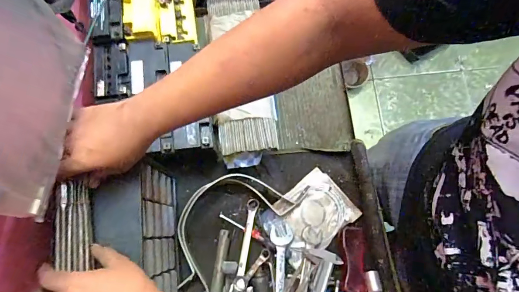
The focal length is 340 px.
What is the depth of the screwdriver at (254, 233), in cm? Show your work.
Opposite edges: (220, 212), (274, 246)
Physical size parallel to the image plane ≈ 12.2 cm
Apparent size = √((274 - 220)² + (246 - 212)²) = 64 px
Distance from the camera = focal length × physical size / apparent size = 340 × 12.2 / 64 = 64.8 cm
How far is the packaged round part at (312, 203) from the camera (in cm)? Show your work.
Opposite edges: (292, 246), (347, 196)
Physical size parallel to the image plane ≈ 14.2 cm
Apparent size = √((347 - 292)² + (246 - 196)²) = 74 px
Distance from the camera = focal length × physical size / apparent size = 340 × 14.2 / 74 = 65.2 cm
